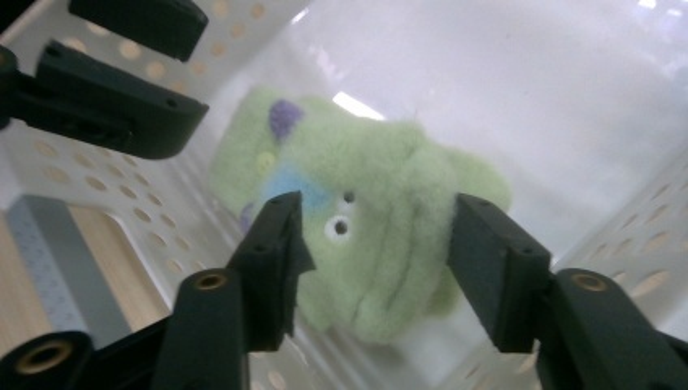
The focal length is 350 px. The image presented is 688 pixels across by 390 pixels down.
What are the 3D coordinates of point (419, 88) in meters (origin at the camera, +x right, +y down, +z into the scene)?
(0.040, -0.055, 0.184)

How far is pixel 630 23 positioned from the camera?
16.5 cm

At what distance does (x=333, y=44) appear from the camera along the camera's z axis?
0.203 metres

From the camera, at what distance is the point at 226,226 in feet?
0.621

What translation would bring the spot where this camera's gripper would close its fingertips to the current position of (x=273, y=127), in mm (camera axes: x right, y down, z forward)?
(-36, -33, 27)

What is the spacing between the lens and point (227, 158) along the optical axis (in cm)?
15.6

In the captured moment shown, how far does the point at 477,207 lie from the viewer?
8.7cm

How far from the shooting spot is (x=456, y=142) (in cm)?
17.2

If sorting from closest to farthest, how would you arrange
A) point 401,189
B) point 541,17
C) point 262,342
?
1. point 262,342
2. point 401,189
3. point 541,17

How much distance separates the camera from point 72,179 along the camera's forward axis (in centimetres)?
14.5

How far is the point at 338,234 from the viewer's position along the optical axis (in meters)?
0.120

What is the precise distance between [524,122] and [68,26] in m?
0.206

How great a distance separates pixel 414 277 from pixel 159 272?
0.354 feet

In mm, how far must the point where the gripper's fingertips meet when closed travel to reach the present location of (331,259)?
27

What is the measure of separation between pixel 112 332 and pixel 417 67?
0.175m

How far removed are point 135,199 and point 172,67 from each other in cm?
7.2

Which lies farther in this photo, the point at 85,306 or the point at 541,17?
the point at 541,17

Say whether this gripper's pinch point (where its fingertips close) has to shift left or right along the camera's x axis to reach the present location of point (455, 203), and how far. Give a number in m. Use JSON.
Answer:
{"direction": "right", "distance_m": 0.021}

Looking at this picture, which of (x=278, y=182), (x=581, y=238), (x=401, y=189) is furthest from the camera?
(x=581, y=238)

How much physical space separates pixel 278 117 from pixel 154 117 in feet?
0.144

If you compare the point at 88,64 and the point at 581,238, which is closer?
the point at 88,64

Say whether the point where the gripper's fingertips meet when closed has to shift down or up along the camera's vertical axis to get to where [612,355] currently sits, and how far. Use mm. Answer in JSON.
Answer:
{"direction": "down", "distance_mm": 16}

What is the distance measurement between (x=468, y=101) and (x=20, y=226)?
188mm

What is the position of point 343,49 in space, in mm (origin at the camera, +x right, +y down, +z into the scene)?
(0, -83, 201)

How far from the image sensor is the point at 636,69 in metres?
0.159

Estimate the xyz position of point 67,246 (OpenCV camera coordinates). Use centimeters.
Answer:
(-9.3, 1.7, 11.8)
